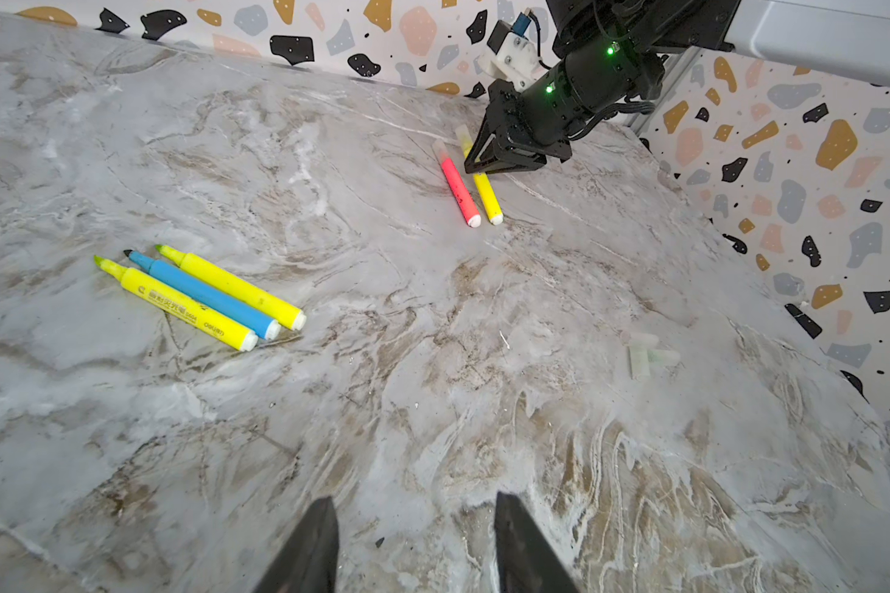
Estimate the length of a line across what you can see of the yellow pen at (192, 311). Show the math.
Physical size ≈ 12.5 cm
Edges: (94, 259), (254, 345)
Size in pixels = √((254 − 94)² + (345 − 259)²) = 182 px
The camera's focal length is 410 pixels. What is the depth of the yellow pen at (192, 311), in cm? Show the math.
Depth = focal length × physical size / size in pixels = 410 × 12.5 / 182 = 28.2 cm
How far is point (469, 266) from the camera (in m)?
0.42
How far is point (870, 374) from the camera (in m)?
0.56
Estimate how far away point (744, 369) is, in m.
0.47
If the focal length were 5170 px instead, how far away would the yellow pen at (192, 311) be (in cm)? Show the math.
Depth = focal length × physical size / size in pixels = 5170 × 12.5 / 182 = 355.1 cm
